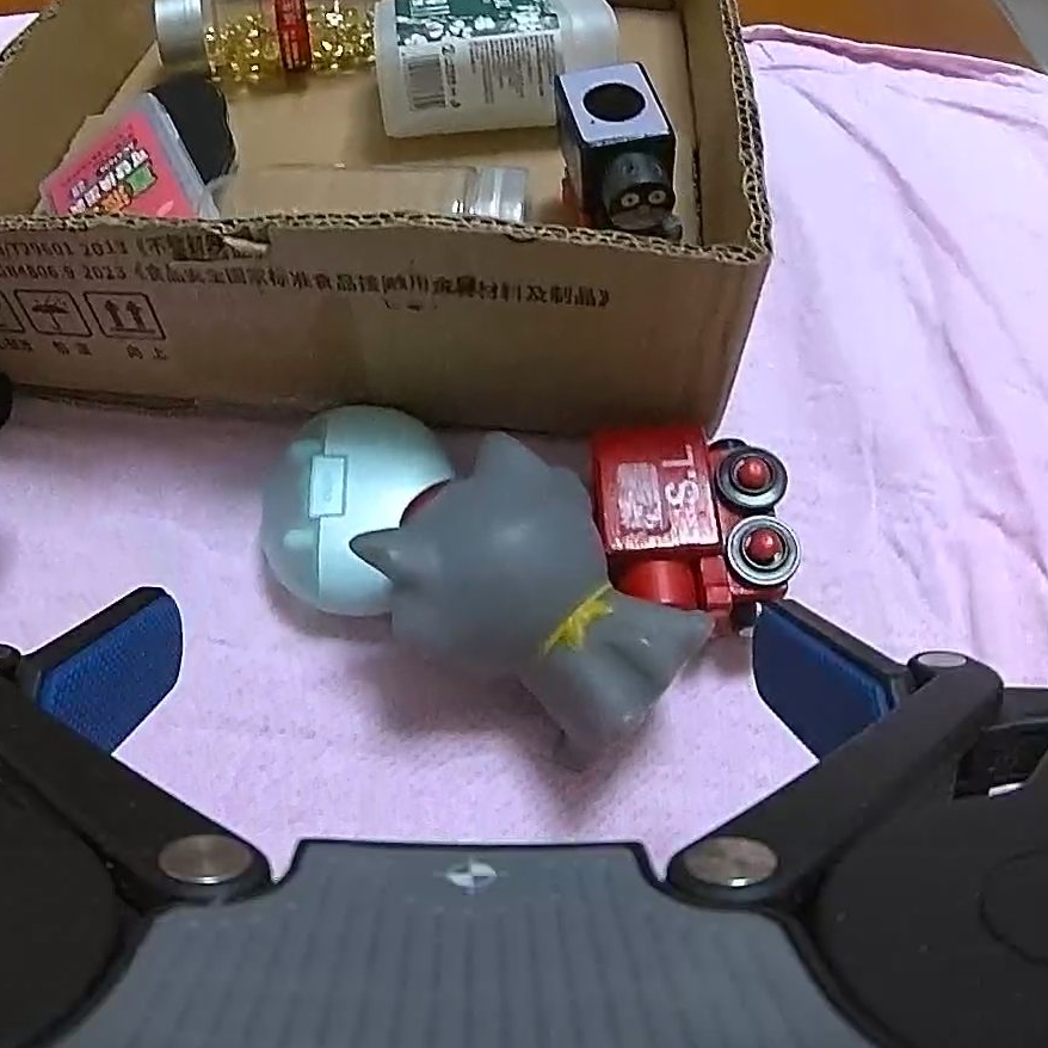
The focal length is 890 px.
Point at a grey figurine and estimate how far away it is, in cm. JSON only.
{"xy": [497, 571], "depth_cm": 18.7}
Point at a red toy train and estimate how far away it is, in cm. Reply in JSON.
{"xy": [689, 528], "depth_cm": 21.1}
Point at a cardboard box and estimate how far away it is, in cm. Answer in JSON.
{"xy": [549, 328], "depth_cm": 21.6}
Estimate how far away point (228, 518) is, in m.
0.25
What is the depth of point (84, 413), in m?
0.27
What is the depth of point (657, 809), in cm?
19.7
